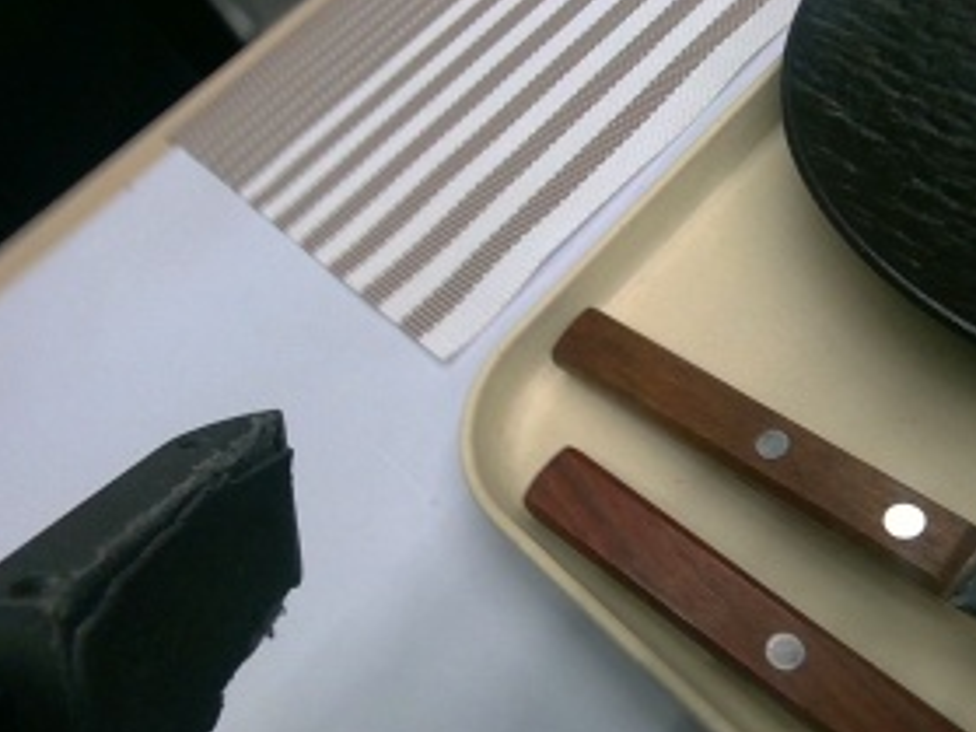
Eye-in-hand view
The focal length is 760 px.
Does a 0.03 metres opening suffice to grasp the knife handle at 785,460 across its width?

yep

